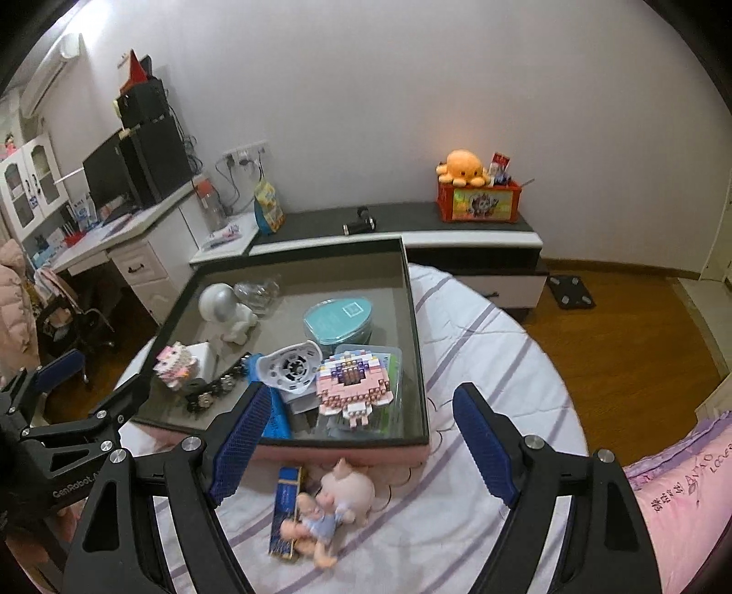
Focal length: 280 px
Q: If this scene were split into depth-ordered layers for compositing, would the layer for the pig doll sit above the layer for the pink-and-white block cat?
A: yes
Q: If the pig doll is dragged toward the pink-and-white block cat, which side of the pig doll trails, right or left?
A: right
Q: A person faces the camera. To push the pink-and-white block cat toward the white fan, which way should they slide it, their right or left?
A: left
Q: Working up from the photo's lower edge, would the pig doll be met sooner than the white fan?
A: yes
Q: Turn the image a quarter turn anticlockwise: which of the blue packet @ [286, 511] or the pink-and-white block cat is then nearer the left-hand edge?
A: the pink-and-white block cat
